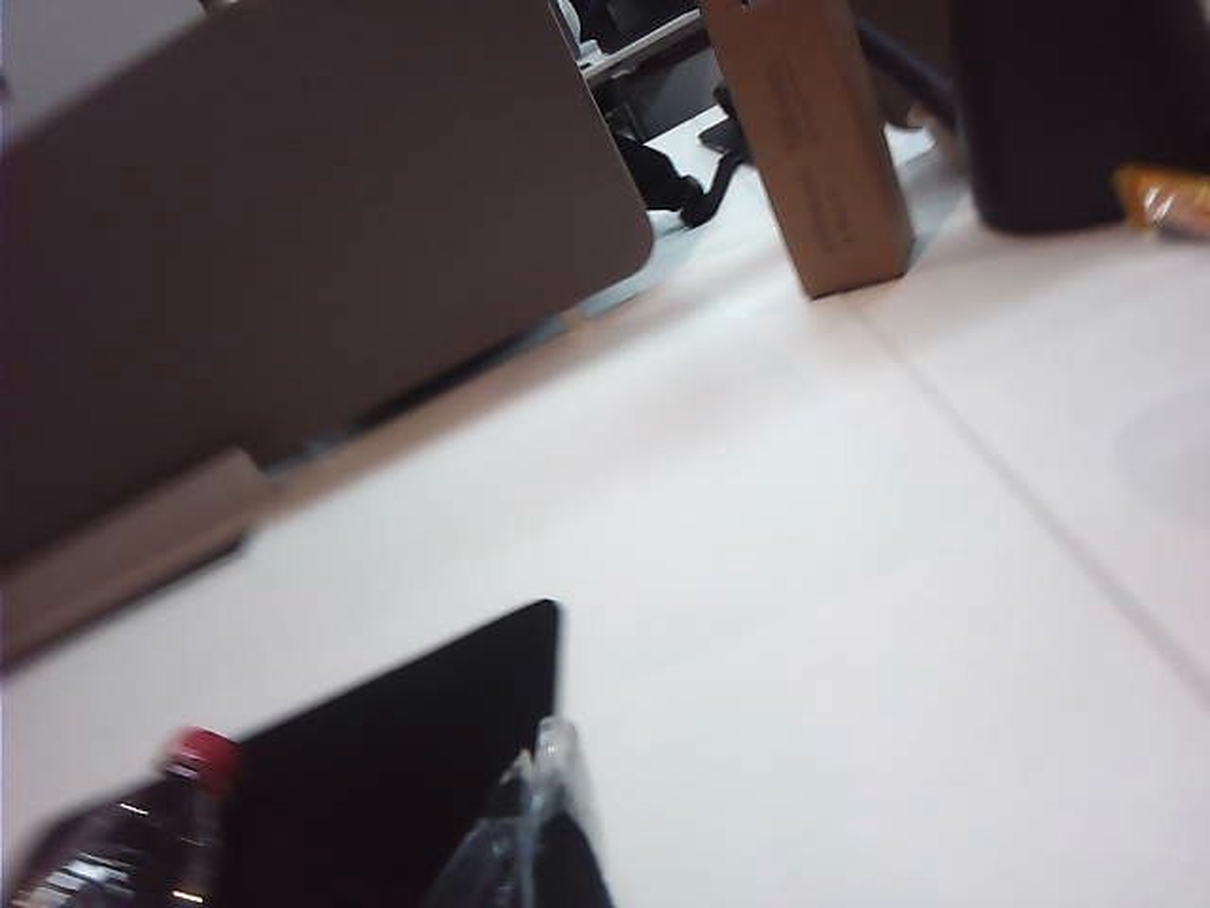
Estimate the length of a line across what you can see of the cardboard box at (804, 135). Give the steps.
Physical span ≈ 7.7 cm
Opposite edges: (753, 153), (879, 111)
Apparent span = √((879 − 753)² + (153 − 111)²) = 133 px
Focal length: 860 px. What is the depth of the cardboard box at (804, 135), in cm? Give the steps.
Depth = focal length × physical span ÷ apparent span = 860 × 7.7 ÷ 133 = 49.8 cm
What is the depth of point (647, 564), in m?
0.413
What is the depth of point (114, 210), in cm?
70.2
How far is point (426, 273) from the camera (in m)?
0.737
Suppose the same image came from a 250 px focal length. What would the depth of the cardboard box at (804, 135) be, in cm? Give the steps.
Depth = focal length × physical span ÷ apparent span = 250 × 7.7 ÷ 133 = 14.5 cm
